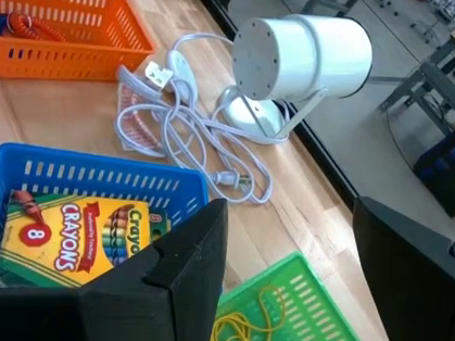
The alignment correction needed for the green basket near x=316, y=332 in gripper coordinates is 3.4 cm right and 20.4 cm down.
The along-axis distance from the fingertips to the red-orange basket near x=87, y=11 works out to 35.0 cm.
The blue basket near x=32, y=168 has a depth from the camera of 25.2 cm.
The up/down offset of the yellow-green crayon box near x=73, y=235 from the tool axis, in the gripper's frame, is 8.2 cm down.
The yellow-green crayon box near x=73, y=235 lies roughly 20.4 cm from the fingertips.
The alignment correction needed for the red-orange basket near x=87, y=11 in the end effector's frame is 22.1 cm left and 7.2 cm up.
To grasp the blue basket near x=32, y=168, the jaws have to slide left.
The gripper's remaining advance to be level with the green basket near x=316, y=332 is 14.8 cm.
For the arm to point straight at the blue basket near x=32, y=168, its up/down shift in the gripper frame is 4.0 cm down.
